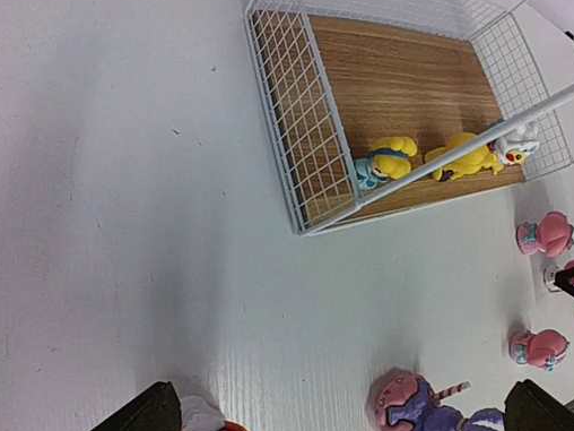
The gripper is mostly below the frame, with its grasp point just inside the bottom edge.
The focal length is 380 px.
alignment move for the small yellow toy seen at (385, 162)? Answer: right 0.028 m and up 0.008 m
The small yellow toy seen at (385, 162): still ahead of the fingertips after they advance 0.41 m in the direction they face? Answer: no
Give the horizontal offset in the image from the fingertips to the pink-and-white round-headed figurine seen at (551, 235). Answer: right 0.223 m
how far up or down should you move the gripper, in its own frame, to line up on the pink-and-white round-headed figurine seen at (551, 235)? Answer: down 0.094 m
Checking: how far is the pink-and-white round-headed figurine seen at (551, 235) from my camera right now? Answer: 0.371 m
